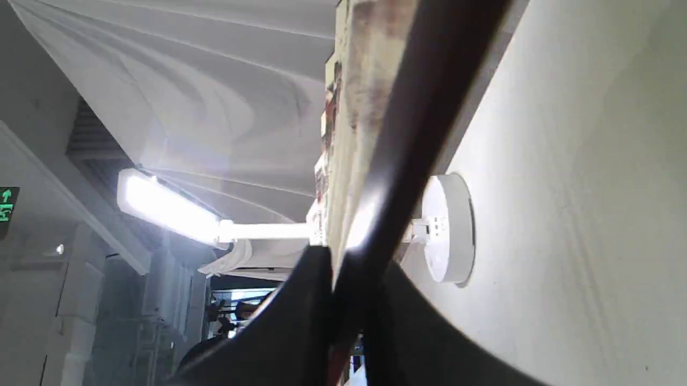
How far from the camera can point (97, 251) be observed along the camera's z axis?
13.818ft

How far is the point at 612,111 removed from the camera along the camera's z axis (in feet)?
1.050

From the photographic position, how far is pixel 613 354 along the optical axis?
12.26 inches

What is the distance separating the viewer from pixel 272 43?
148.1 centimetres

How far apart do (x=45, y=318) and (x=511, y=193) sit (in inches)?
163.06

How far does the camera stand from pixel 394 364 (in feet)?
0.219

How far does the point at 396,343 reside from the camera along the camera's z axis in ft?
0.240

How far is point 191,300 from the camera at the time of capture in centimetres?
523.1

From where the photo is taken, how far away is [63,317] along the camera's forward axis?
377.5 centimetres

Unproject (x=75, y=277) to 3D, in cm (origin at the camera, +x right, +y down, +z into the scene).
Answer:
(-219.3, 78.4, 390.3)

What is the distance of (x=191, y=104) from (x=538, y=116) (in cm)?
154.8

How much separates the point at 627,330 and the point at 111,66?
5.888 ft

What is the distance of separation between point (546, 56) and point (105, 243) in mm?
4618

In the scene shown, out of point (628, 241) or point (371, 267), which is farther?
point (628, 241)

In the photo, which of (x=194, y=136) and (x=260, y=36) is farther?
(x=194, y=136)

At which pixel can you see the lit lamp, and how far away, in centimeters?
(451,230), 56.5 centimeters

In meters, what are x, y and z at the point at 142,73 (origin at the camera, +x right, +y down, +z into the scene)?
(-0.720, -0.377, 1.696)

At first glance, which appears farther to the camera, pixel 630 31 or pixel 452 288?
pixel 452 288

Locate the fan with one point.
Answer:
(359, 108)
